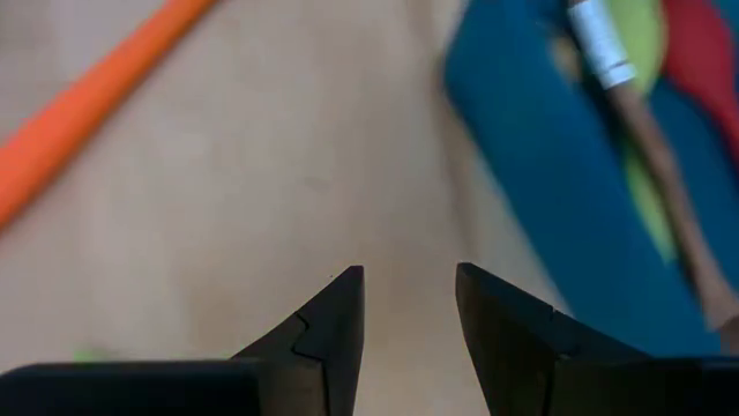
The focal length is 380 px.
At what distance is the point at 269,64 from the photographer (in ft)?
0.50

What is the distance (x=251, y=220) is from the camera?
0.15 meters

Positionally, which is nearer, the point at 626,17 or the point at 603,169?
the point at 603,169

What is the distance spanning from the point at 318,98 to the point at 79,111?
86mm

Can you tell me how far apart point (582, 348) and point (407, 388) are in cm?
10.6

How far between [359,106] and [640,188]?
132 millimetres

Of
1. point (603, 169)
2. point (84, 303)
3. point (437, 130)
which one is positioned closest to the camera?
point (603, 169)

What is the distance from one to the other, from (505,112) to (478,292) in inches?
3.04

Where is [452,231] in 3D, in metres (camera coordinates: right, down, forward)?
(0.034, 0.009, 0.162)

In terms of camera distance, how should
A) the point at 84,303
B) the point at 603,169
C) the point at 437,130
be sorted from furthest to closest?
1. the point at 437,130
2. the point at 84,303
3. the point at 603,169

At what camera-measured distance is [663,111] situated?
7.35 inches

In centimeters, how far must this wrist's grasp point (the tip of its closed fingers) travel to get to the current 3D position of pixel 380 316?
4.9

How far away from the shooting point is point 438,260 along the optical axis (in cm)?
16.0

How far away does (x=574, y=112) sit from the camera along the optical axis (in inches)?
4.25

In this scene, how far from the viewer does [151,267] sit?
0.14 meters

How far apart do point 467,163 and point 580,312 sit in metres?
0.08

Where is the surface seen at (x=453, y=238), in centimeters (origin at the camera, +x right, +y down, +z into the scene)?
(3.5, 1.2, 16.2)

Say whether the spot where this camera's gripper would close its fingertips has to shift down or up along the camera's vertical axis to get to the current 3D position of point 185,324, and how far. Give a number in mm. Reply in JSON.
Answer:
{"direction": "down", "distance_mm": 23}

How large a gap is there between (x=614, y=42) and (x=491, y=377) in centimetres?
15.8

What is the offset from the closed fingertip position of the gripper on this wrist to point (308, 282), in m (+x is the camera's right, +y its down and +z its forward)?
(-0.035, 0.009, 0.038)

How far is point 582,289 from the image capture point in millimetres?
145

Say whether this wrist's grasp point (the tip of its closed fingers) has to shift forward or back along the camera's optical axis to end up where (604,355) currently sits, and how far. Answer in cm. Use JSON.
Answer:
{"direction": "back", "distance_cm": 5.3}

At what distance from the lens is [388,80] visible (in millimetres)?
163

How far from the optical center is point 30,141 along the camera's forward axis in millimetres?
127

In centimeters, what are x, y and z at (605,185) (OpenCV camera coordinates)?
(6.8, -0.8, 10.8)

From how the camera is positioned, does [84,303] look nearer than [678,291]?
No
